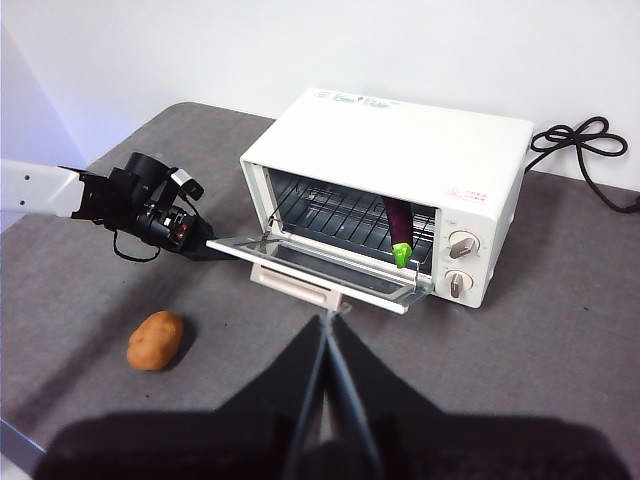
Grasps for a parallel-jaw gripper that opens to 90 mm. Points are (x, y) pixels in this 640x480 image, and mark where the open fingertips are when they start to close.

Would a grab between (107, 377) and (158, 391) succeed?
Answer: No

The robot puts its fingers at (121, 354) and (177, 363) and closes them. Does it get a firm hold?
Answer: Yes

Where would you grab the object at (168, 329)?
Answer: [[126, 348], [174, 363]]

